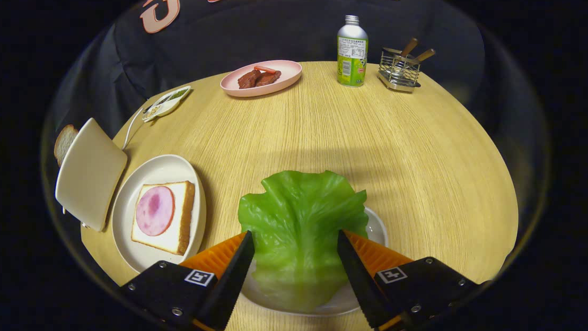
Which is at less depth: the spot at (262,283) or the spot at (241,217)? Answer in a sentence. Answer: I'd say the spot at (262,283).
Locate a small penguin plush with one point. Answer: I can't tell, because I don't see any small penguin plush.
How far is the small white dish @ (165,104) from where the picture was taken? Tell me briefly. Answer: 15.7 inches, roughly.
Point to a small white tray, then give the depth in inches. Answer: (378,228), 5.4 inches
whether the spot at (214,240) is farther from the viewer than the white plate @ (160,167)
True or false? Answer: false
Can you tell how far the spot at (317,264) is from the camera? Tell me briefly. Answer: 4.6 inches or so.
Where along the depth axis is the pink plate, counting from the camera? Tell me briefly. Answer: 15.6 inches, roughly.
